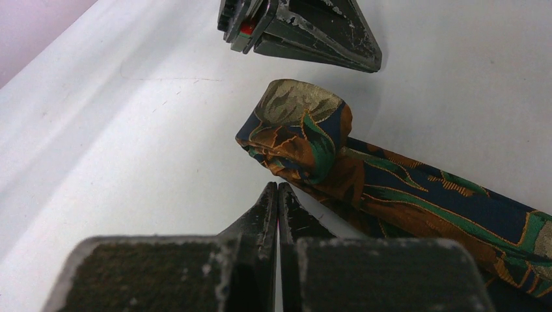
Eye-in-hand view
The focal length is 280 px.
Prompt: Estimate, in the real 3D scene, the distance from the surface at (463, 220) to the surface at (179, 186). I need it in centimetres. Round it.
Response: I'd say 17 centimetres.

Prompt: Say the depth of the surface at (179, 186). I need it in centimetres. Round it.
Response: Roughly 20 centimetres.

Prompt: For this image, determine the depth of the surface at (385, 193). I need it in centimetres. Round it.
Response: Around 13 centimetres.

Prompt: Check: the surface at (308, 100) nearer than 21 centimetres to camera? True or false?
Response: True

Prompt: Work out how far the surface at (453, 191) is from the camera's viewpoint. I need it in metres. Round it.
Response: 0.12 metres from the camera.

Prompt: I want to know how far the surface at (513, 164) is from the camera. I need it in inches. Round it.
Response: It's roughly 5 inches from the lens.

